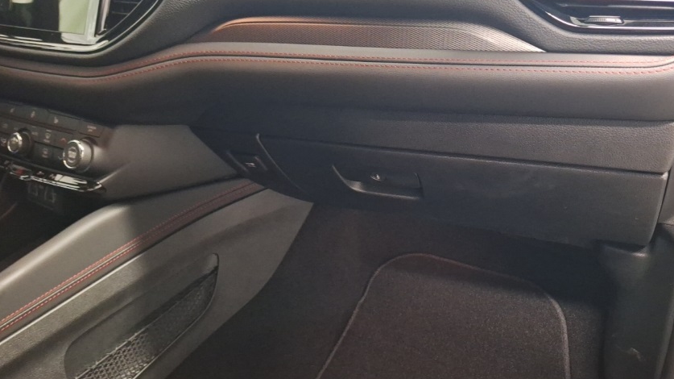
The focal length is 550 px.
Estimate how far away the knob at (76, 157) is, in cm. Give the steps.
Endpoints: (77, 139), (77, 171)
Actual size: about 3.3 cm
Size in pixels = 171 - 139 = 32 px
Depth = focal length * actual size / size in pixels = 550 * 3.3 / 32 = 56.7 cm
